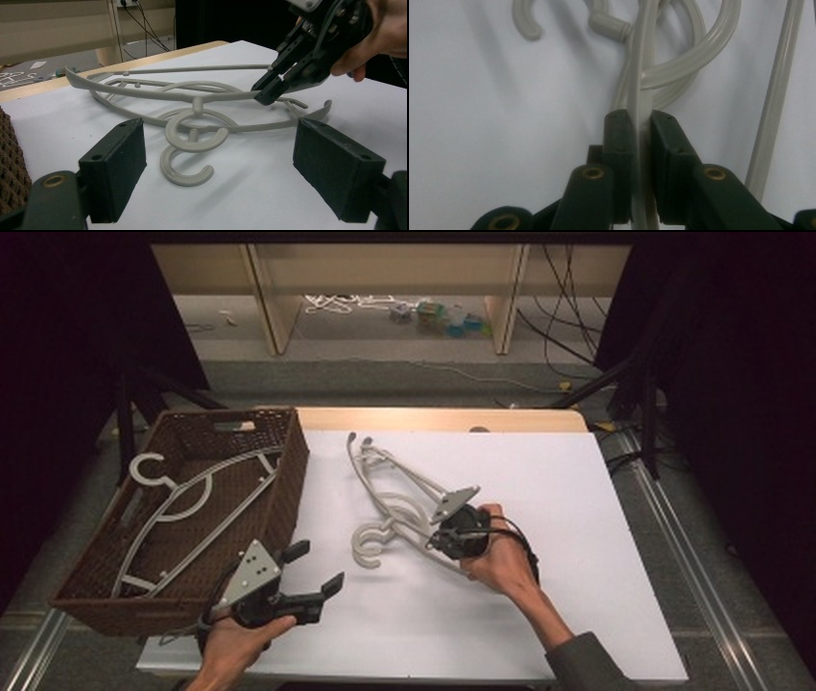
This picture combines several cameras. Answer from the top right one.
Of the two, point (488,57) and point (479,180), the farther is point (488,57).
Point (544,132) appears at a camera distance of 15.6 centimetres.
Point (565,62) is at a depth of 17.2 centimetres.
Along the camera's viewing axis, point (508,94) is 16.0 centimetres out.
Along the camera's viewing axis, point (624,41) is 17.8 centimetres out.
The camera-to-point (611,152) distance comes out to 7.2 centimetres.
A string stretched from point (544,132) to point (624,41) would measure 8.1 centimetres.
